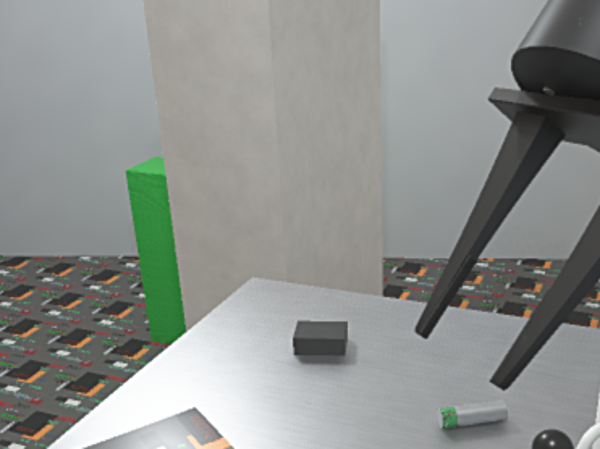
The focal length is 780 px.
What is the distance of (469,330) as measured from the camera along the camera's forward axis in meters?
0.977

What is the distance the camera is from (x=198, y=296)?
1769 millimetres

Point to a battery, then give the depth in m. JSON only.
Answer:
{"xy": [473, 414], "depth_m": 0.778}

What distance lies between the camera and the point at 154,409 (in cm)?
85.3

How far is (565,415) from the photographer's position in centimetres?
79.2

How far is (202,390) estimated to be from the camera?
0.884m

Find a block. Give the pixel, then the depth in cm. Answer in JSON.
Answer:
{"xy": [321, 338], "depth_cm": 93.2}

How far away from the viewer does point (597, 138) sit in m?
0.266
